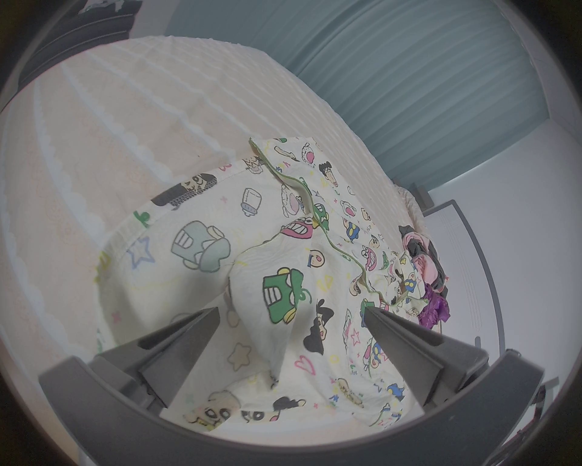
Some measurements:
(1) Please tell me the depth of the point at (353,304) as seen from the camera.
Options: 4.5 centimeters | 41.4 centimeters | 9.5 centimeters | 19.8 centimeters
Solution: 19.8 centimeters
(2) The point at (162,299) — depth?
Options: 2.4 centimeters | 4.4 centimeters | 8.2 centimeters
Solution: 8.2 centimeters
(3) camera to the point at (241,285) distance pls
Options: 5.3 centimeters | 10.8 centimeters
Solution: 10.8 centimeters
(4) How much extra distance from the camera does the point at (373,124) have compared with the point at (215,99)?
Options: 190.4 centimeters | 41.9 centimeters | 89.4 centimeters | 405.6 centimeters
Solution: 89.4 centimeters
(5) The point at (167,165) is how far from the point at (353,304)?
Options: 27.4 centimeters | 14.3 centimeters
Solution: 27.4 centimeters
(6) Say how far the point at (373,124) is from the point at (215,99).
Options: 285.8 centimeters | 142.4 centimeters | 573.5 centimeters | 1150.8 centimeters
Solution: 142.4 centimeters
